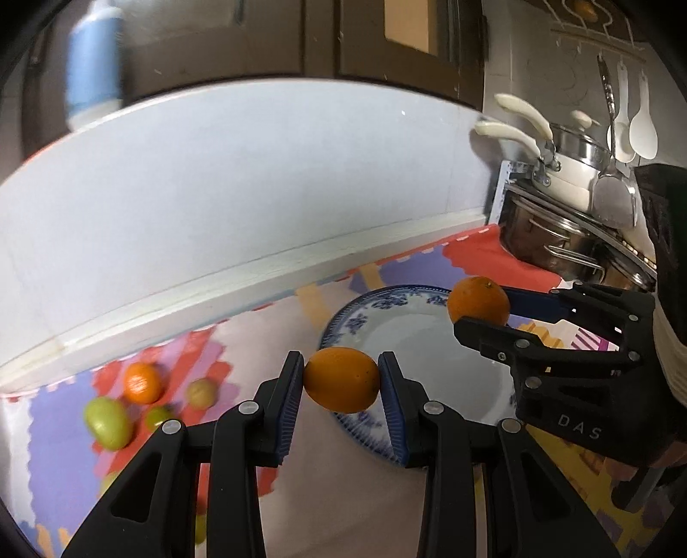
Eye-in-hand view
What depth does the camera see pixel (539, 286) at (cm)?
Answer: The depth is 34.2 centimetres.
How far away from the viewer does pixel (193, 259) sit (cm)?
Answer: 23.5 centimetres, roughly.
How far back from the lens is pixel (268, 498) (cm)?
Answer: It's 14.0 centimetres away.
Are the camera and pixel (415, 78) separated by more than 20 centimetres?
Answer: yep
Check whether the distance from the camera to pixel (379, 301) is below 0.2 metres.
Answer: nope
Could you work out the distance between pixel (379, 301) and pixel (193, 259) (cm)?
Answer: Roughly 20.6 centimetres.
